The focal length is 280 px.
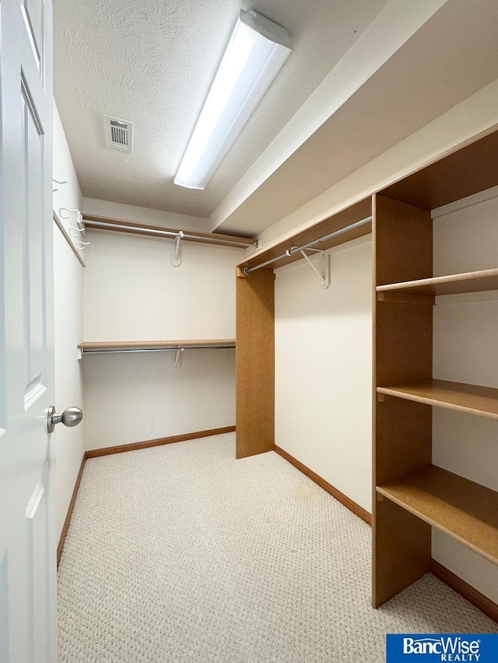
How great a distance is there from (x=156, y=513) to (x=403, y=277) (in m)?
2.05

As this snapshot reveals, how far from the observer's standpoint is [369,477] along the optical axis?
5.74 ft

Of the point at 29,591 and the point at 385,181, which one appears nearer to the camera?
the point at 29,591

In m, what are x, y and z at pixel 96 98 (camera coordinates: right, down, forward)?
(-0.80, -1.23, 1.49)

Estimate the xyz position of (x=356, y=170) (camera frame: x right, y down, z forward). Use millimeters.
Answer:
(678, -1013, 1777)

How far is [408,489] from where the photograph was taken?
1.22 m

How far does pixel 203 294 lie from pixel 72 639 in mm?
2581

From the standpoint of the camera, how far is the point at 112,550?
157 centimetres

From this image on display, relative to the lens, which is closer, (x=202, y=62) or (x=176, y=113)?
(x=202, y=62)

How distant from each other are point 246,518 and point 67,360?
1.52m

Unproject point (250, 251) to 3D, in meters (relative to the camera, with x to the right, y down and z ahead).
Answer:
(0.01, -0.91, 3.22)

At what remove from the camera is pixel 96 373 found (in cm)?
269

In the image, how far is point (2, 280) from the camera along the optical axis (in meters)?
0.44

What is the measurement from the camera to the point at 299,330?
8.01 feet

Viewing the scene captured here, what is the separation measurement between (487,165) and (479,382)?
0.85 metres

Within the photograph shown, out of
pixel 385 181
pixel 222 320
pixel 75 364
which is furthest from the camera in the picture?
pixel 222 320

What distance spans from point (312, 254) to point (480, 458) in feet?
5.24

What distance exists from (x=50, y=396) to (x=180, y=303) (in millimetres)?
2283

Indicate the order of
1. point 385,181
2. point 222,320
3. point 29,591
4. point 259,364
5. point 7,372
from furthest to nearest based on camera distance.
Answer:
point 222,320, point 259,364, point 385,181, point 29,591, point 7,372

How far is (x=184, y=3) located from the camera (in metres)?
1.05

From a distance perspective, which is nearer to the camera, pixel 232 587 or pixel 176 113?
pixel 232 587

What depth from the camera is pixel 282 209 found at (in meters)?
2.40

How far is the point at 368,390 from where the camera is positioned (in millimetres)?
1758
